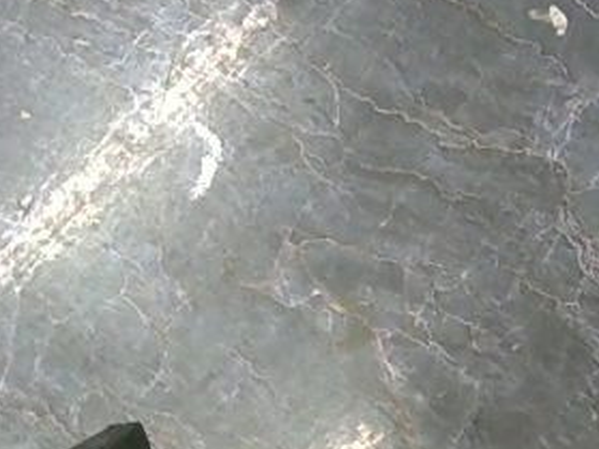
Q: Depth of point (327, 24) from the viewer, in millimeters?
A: About 245 mm from the camera.
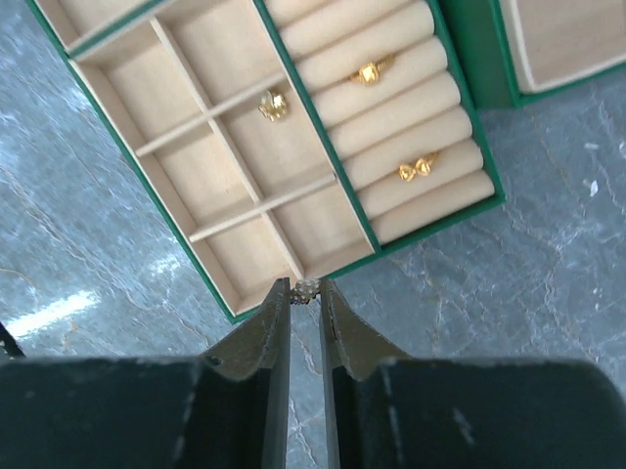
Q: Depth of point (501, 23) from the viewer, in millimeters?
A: About 131 mm from the camera.
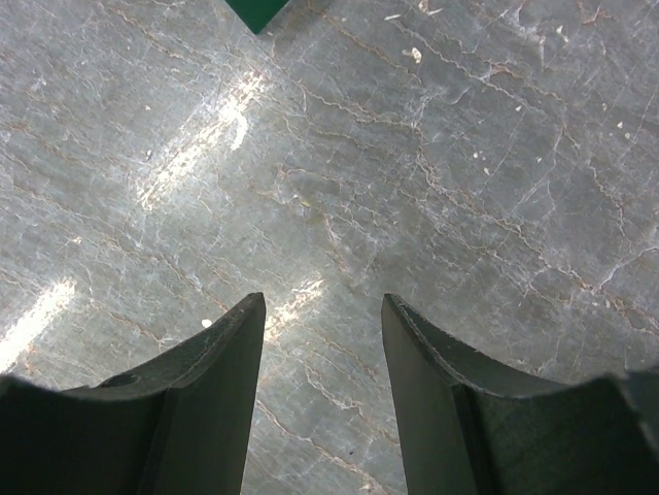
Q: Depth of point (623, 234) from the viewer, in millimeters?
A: About 229 mm from the camera.
